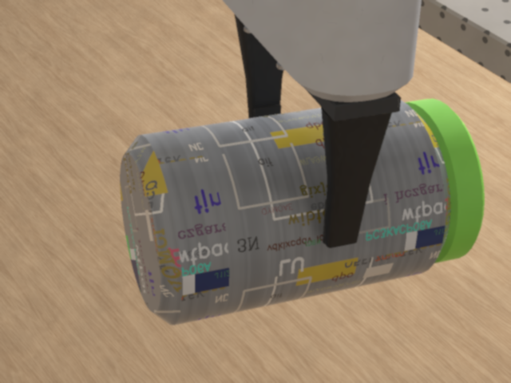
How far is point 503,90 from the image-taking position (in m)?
2.242

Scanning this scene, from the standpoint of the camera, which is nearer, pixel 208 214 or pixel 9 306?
pixel 208 214

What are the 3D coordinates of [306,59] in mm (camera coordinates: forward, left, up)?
(320, -16, 42)

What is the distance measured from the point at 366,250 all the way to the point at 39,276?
1.498m

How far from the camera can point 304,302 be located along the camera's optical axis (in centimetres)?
176.1

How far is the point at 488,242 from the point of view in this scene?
6.152 ft

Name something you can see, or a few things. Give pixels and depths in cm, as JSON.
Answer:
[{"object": "jar", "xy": [267, 210], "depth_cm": 36.3}]

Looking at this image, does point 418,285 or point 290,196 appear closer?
point 290,196

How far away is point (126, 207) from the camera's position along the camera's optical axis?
403mm

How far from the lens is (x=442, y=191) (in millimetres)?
384

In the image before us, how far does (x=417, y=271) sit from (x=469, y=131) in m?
1.774

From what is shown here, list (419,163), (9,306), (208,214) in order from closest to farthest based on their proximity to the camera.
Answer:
(208,214) → (419,163) → (9,306)

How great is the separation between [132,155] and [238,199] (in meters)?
0.045

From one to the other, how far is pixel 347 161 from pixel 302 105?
1.869 meters

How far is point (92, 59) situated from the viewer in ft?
7.679

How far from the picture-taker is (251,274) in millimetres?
367

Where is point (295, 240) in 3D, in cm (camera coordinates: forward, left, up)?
(36.8, -1.4, -1.8)

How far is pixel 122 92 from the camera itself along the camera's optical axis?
88.15 inches
